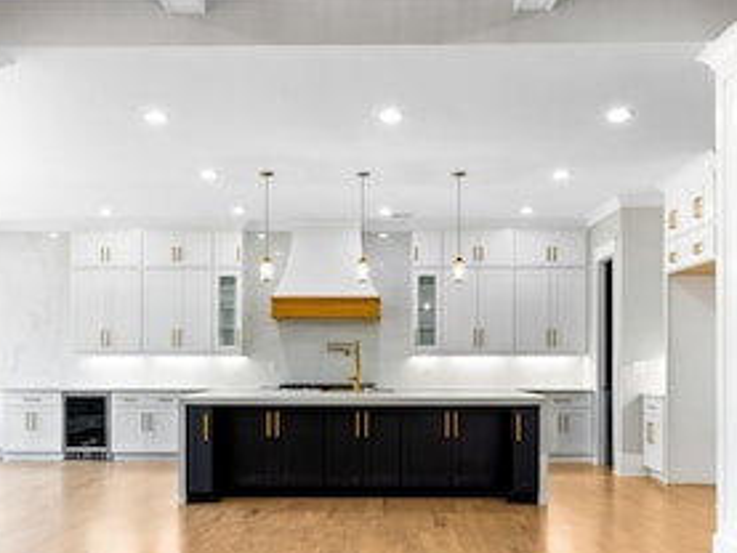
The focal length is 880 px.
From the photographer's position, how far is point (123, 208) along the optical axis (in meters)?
9.65

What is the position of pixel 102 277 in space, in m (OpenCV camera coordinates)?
(-3.18, 0.04, 10.54)

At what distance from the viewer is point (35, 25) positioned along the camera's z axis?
4.64m

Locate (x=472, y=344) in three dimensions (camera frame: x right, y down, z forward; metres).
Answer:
(1.22, 0.82, 10.31)

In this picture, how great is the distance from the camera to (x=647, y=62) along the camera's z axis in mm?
4937

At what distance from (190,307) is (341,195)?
107 inches

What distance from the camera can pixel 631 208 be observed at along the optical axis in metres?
9.07

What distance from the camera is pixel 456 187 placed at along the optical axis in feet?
28.0

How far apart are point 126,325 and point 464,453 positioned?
4.99 meters

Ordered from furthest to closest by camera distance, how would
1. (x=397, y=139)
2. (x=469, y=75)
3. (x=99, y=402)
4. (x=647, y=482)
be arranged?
(x=99, y=402) → (x=647, y=482) → (x=397, y=139) → (x=469, y=75)

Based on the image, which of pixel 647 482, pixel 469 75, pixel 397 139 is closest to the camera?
pixel 469 75

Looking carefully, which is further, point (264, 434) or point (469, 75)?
point (264, 434)

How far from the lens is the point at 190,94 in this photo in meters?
5.60

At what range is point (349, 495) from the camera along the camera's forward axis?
23.7 feet

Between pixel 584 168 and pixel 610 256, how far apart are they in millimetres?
2132

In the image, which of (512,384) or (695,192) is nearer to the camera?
(695,192)

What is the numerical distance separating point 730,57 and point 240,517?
14.1ft

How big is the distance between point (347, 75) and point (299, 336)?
5846 mm

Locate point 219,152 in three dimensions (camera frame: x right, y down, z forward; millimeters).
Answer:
(-1198, -971, 7204)

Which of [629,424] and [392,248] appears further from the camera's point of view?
[392,248]

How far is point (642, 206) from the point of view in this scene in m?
9.05

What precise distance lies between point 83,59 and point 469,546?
3.55m

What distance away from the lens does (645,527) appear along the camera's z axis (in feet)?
19.4
